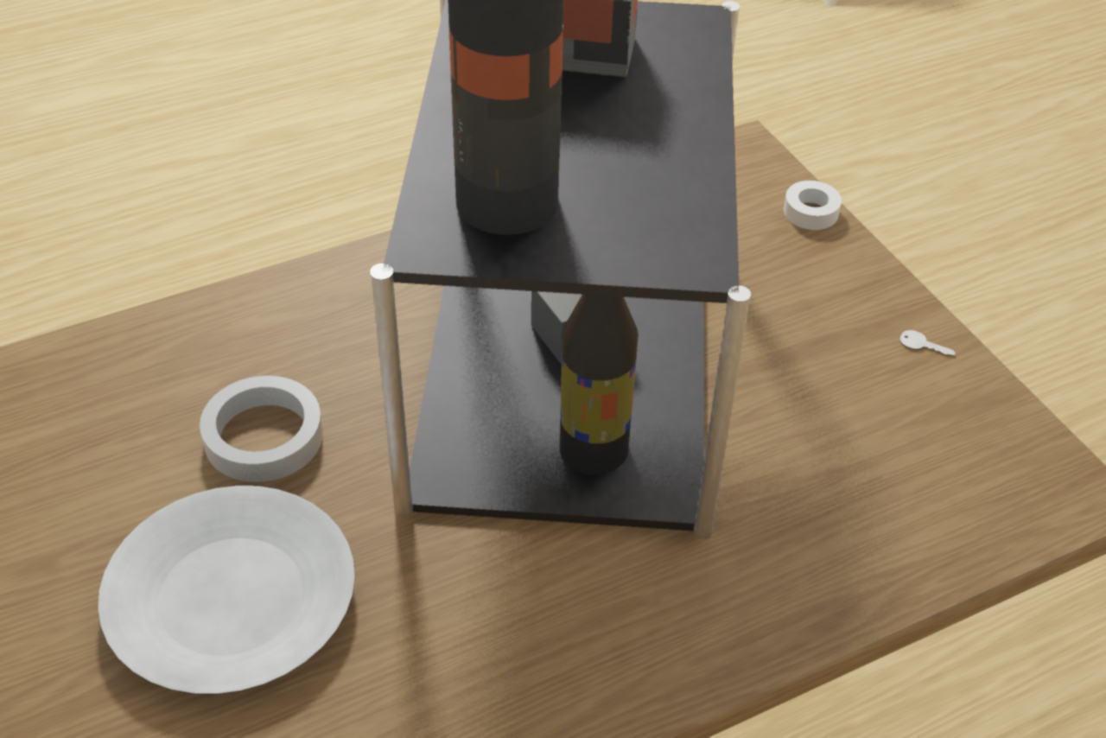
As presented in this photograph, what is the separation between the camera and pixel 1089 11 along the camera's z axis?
3.049 m

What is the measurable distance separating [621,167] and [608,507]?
0.940 ft

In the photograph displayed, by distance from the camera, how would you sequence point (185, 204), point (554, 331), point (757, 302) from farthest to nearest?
point (185, 204) > point (757, 302) > point (554, 331)

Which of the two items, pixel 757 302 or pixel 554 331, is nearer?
pixel 554 331

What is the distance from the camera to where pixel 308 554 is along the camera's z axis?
3.733ft

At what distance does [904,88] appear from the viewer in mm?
2834

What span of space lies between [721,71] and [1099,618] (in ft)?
3.793

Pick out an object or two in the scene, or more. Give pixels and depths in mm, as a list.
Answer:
- bottle [597, 384]: 1120 mm

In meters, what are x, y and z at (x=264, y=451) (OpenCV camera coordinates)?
(-0.243, 0.070, 1.193)

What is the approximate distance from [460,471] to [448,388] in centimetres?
9.8

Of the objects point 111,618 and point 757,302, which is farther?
point 757,302

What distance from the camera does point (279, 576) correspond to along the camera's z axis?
1.128 metres

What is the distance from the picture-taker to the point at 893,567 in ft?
3.775

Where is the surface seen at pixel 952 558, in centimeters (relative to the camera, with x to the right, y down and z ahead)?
(32.7, 15.5, 115.8)

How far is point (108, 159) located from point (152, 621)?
172.0cm

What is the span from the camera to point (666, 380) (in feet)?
4.196

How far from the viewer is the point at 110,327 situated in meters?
1.329

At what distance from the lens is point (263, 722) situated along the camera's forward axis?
1.041 meters
